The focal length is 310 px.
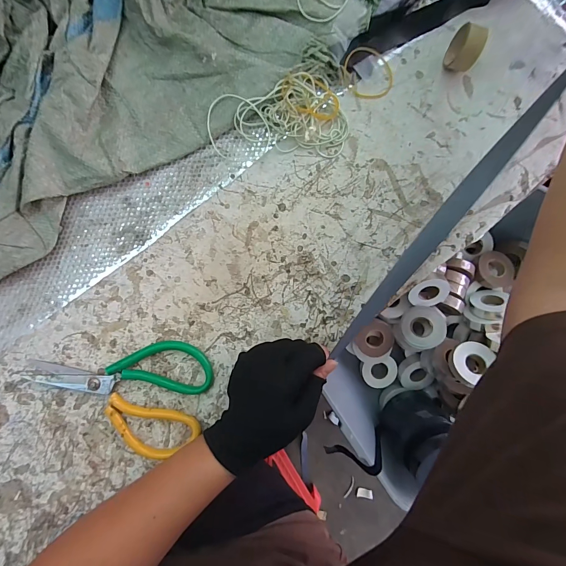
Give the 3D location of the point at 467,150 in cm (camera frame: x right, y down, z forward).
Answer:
(21.8, -15.8, 37.2)

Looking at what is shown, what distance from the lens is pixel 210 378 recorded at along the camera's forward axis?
329mm

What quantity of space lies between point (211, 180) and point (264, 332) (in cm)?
18.2

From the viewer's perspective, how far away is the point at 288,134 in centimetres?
35.0

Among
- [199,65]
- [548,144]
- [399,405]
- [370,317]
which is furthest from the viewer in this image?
[399,405]

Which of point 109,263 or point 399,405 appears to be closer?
point 109,263

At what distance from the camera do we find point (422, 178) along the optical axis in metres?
0.37

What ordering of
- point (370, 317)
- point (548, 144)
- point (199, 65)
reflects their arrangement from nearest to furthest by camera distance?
1. point (370, 317)
2. point (199, 65)
3. point (548, 144)

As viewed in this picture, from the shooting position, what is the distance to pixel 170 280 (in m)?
0.34

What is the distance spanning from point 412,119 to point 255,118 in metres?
0.18

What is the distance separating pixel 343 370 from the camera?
2.391 ft

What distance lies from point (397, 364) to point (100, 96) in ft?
2.46

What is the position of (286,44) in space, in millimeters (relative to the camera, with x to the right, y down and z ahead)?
(4, -267, 341)

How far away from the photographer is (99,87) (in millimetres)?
319

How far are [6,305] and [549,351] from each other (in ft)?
1.64

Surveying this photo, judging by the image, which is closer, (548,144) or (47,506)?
(47,506)

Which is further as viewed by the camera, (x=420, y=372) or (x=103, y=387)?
(x=420, y=372)

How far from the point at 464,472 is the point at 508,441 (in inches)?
1.51

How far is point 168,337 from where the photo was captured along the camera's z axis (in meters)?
0.34

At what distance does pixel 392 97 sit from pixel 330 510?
1185 millimetres

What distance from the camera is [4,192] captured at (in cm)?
30.6

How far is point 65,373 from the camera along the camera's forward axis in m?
0.32

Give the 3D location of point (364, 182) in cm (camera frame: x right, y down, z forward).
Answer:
(9.5, -11.7, 36.1)
